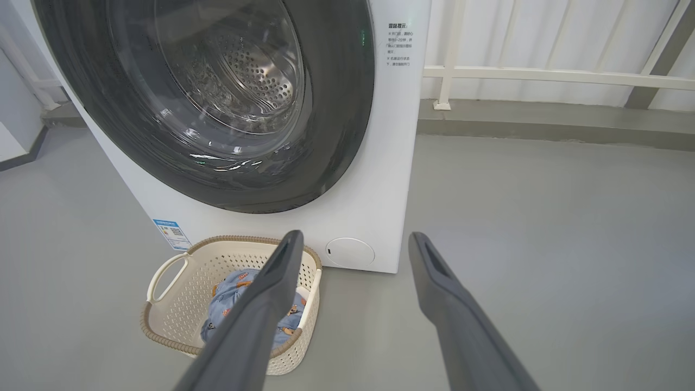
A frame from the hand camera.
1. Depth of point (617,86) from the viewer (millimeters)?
approx. 1041 millimeters
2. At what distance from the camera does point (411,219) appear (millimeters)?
approx. 740 millimeters
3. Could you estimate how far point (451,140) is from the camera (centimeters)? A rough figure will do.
approx. 109 centimeters
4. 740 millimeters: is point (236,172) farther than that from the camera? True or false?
false
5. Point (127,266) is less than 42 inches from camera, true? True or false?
true
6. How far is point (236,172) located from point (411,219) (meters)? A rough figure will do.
approx. 0.48 meters
